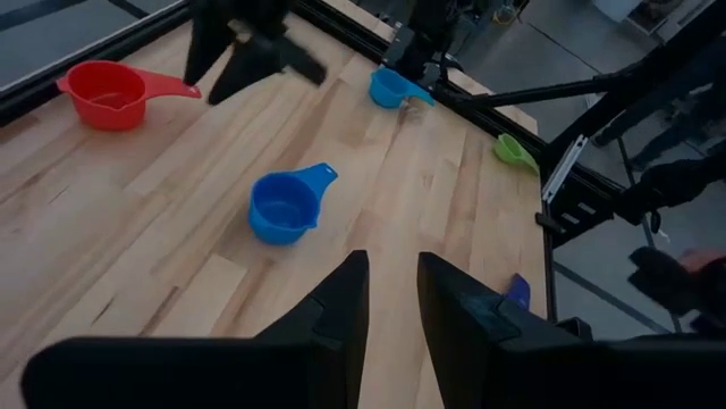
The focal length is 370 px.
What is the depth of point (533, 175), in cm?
79.3
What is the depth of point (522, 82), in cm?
333.8
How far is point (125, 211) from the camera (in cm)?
39.0
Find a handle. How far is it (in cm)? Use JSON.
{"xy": [319, 175], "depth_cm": 47.5}
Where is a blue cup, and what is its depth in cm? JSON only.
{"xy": [288, 192], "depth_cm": 45.7}
